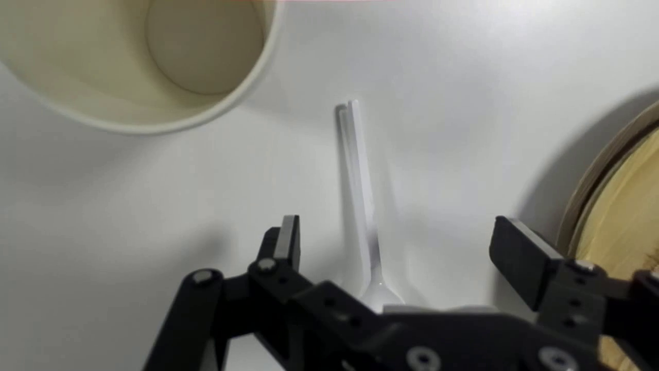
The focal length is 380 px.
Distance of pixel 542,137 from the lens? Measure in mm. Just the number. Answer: 232
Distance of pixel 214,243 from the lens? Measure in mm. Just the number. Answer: 226
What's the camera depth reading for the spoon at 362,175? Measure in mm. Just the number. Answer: 226
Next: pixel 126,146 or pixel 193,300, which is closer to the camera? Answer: pixel 193,300
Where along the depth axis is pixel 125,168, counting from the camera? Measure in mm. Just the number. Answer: 210
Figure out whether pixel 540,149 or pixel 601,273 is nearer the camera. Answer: pixel 601,273
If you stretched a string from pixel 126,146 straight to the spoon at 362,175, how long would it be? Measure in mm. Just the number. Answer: 133
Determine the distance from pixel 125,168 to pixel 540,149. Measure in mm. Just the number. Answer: 245
